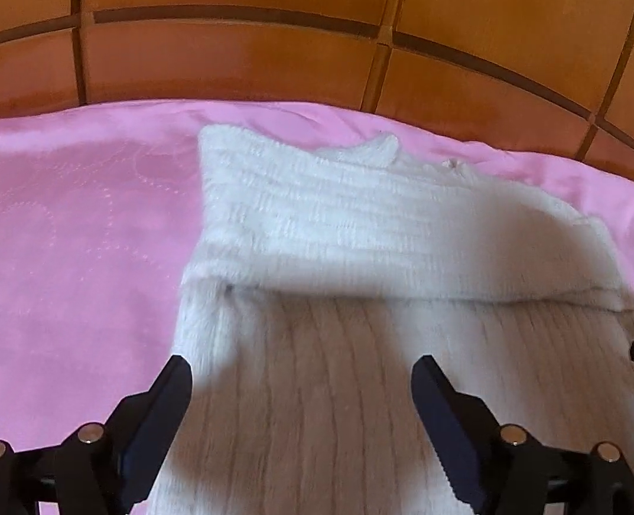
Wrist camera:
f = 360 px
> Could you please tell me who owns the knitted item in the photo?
I'm afraid the photo doesn't show who owns it.
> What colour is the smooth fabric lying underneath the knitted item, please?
The smooth fabric underneath is pink.
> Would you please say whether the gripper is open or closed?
The gripper is open, with a wide gap between its two black fingers.
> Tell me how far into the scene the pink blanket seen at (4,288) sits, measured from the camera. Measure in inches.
7.6
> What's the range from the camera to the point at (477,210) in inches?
11.8
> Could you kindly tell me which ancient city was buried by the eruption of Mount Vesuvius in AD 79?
Pompeii was buried by that eruption, as was nearby Herculaneum.
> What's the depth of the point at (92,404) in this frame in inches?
6.6
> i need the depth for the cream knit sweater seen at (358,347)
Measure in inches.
8.3
